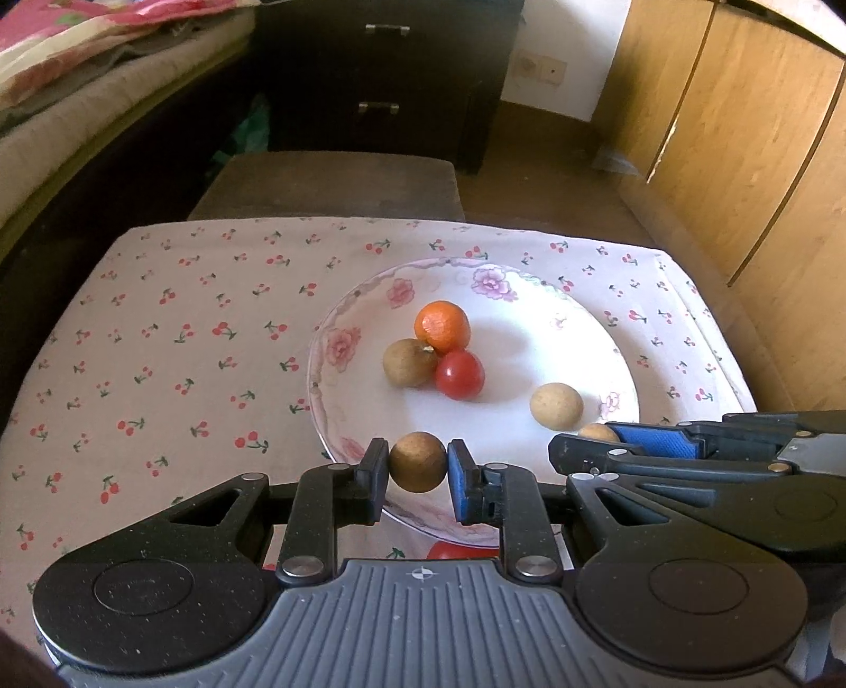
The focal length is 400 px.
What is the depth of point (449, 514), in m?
0.173
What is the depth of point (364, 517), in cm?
10.5
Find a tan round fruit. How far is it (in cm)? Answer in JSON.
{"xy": [418, 454], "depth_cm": 14.1}
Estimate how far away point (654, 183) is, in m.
0.864
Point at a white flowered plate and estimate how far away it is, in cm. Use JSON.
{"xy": [533, 335], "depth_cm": 26.0}
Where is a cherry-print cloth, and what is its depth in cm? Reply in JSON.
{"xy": [165, 385], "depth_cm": 21.0}
